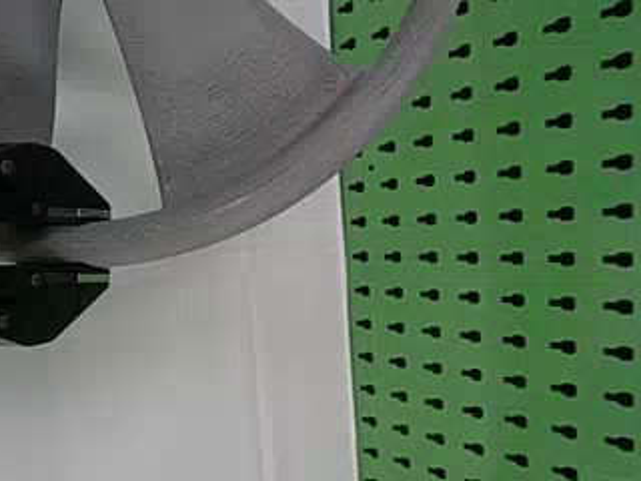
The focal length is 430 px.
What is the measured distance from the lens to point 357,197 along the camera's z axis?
62.4 centimetres

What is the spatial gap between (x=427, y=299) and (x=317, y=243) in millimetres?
163

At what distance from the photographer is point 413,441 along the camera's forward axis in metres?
0.615

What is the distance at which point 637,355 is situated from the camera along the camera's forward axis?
46.8 centimetres

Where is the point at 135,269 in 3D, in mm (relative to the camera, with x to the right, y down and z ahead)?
(-159, 25, 357)

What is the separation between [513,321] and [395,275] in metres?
0.154

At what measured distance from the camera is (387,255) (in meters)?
0.608

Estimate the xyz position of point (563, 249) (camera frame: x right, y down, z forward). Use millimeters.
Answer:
(264, 10, 495)

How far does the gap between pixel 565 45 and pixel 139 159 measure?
17.60 inches

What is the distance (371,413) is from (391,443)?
49 mm

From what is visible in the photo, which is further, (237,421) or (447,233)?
(447,233)

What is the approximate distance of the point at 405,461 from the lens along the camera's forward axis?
24.60 inches

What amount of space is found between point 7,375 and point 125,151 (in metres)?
0.190

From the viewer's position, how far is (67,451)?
1.006 feet

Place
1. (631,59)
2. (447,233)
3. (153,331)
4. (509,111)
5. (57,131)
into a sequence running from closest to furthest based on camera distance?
1. (57,131)
2. (153,331)
3. (631,59)
4. (509,111)
5. (447,233)

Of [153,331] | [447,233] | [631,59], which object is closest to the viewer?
[153,331]

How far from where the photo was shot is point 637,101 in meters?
0.448

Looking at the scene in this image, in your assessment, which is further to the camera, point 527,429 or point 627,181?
point 527,429

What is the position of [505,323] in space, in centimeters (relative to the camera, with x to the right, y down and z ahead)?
(21.9, 9.9, 53.4)

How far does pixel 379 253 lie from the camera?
614mm

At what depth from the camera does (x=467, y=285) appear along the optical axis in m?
0.554

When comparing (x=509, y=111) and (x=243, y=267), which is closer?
(x=243, y=267)

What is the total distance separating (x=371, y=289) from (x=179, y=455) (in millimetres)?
337
